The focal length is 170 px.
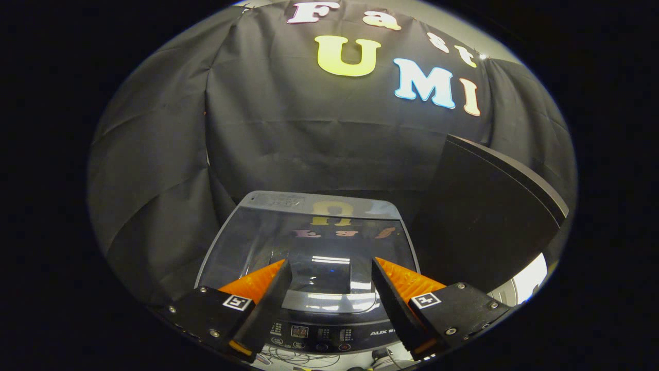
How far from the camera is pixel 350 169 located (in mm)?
768

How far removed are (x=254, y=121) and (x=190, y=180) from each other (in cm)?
38.2

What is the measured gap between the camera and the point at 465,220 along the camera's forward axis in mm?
214

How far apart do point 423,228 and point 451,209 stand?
10.9cm

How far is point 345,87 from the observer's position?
1.910 ft

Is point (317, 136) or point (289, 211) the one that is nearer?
point (289, 211)

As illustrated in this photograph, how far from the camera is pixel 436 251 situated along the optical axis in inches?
10.92

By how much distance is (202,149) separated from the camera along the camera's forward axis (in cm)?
52.1

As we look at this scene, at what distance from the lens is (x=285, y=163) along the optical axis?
71.6 centimetres

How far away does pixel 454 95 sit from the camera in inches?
22.53

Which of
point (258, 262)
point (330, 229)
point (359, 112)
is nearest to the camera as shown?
point (258, 262)

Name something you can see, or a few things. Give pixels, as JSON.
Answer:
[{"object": "grey top-loading washing machine", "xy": [308, 247]}, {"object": "control panel", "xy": [314, 334]}, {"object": "large dark flat panel", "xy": [484, 222]}]

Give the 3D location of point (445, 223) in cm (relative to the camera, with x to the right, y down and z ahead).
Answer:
(22.1, 6.9, 27.4)

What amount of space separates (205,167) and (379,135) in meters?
0.776

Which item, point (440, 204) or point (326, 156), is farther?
point (326, 156)

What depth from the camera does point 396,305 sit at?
0.073 meters

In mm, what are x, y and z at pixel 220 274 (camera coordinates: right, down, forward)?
(-207, 174, 223)

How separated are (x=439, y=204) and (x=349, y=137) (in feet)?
1.703
